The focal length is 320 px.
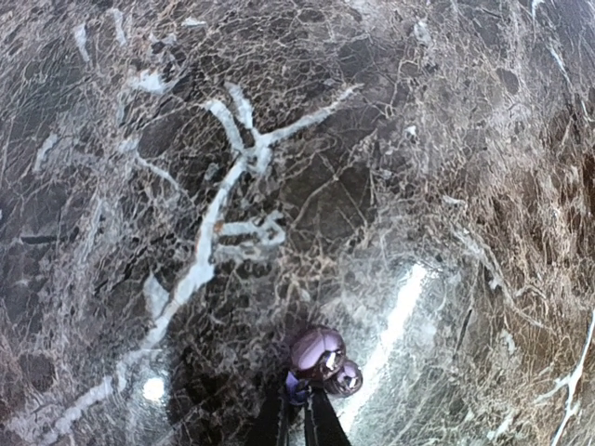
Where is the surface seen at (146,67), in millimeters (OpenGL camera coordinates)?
(-52, 57, -99)

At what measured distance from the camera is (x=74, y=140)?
93 millimetres

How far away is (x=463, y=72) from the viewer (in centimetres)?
12.2

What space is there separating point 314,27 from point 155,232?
9.9 centimetres

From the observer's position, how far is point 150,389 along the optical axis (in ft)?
0.296

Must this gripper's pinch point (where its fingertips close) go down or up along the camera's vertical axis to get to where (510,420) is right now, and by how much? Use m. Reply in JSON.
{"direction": "down", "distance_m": 0.044}

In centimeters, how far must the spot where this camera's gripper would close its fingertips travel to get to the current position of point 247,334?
2.5

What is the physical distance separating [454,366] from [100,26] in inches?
7.86

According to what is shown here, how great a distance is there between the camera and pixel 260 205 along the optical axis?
0.102m

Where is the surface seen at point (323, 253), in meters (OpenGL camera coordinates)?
(0.011, -0.010, -0.104)

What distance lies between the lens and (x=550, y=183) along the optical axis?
0.414 ft

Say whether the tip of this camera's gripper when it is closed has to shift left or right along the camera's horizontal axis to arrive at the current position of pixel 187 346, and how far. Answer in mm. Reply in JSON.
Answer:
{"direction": "left", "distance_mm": 35}

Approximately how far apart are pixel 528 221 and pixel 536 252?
0.016 meters

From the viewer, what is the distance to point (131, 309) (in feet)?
0.302

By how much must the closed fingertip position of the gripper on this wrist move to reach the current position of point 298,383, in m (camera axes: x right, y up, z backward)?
(0.000, 0.006, 0.004)

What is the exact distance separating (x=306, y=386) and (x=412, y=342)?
0.045 metres

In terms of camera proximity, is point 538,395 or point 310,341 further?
point 538,395

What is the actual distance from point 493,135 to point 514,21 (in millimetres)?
100

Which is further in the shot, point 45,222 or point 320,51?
point 320,51

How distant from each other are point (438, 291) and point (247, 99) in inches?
3.86

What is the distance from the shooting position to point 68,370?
0.085 m

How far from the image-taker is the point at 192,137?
0.100m

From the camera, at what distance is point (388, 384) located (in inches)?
4.06

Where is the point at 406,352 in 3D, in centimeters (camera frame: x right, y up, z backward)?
(4.3, -4.7, -10.5)
